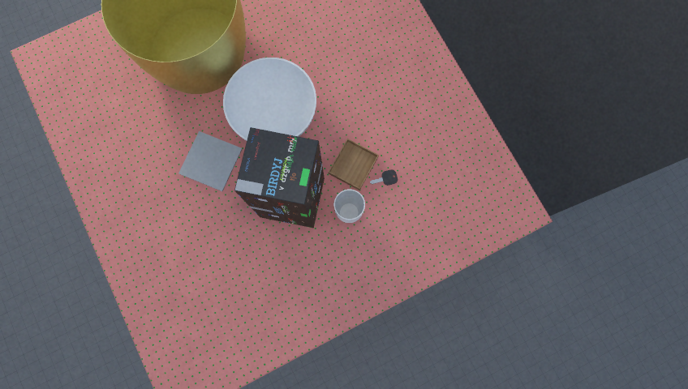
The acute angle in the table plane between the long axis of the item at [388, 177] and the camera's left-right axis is 15°.
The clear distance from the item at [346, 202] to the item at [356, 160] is 0.9 inches.
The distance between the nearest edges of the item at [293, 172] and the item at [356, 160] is 0.4 inches.
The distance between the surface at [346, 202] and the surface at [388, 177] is 3.5 inches.
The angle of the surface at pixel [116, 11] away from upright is 2°.
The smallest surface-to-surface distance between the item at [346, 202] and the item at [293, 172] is 1.2 inches.
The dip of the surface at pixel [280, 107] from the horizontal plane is 0°.
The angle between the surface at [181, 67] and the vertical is 1°.
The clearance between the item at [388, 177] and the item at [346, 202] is 1.8 inches.
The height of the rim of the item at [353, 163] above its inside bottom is 0.5 inches.
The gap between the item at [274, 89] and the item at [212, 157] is 1.2 inches.
